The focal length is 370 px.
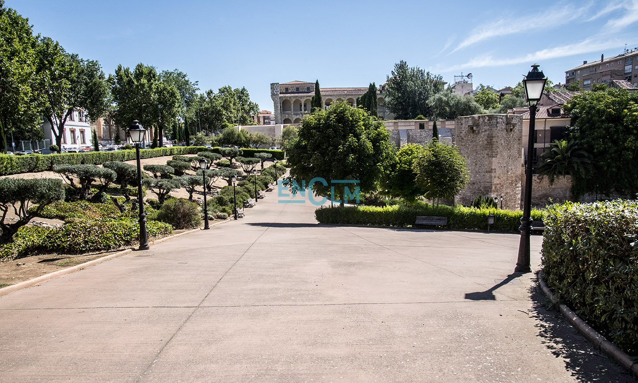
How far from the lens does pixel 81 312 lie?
496 centimetres

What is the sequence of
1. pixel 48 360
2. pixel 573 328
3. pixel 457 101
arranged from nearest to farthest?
pixel 48 360 < pixel 573 328 < pixel 457 101

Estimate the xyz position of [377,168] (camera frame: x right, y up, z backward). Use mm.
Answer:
(3141, 1221, -19766)

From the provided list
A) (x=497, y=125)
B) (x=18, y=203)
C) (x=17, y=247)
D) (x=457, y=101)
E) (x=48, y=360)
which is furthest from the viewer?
(x=457, y=101)

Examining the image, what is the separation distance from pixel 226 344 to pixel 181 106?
2430 inches

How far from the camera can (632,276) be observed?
11.4ft

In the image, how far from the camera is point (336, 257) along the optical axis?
849cm

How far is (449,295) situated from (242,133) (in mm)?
52773

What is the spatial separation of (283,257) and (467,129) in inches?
832

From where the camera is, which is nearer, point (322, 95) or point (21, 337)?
point (21, 337)

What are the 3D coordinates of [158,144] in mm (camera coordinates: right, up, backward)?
(-22340, 6545, -51250)

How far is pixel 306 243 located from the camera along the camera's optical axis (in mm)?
10984

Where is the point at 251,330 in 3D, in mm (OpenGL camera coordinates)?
(-798, -1651, -4363)

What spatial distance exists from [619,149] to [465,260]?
29.9m

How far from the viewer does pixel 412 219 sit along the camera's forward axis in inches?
734

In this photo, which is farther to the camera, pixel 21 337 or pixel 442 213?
pixel 442 213

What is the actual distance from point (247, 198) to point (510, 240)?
2159cm

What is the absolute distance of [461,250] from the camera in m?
10.4

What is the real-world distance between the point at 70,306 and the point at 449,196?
18.3 meters

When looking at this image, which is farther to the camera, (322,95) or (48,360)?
(322,95)

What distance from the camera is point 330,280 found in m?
6.47

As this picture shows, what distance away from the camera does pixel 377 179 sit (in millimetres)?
20344

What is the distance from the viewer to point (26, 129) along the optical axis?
42.7m
